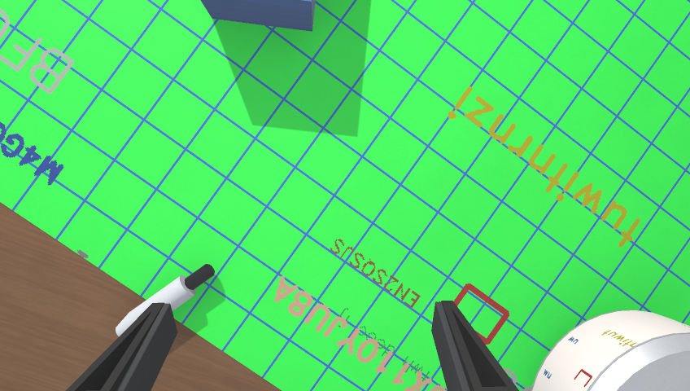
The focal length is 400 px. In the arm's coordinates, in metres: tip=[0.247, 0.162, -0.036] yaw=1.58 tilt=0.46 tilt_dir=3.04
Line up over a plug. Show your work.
Plug: at (170, 294)
Going straight down, the gripper lands at: (308, 275)
Gap right in the picture ≈ -0.051 m
Gap up in the picture ≈ -0.004 m
Picture right, in the arm's axes = (cos(yaw), sin(yaw)) = (cos(1.58), sin(1.58)) = (-0.009, 1.000)
Picture up, in the arm's axes = (-sin(yaw), cos(yaw)) = (-1.000, -0.009)
Move = gap right × picture right + gap up × picture up = -0.051 × (-0.009, 1.000) + (-0.004) × (-1.000, -0.009) = (0.004, -0.051) m
Target = tip + move = (0.247, 0.162) + (0.004, -0.051) = (0.251, 0.111) m
Distance to move = √(0.004² + (-0.051)²) = 0.051 m
Lined up before moving (within 0.02 m)? 0.051 ≥ 0.02, so no
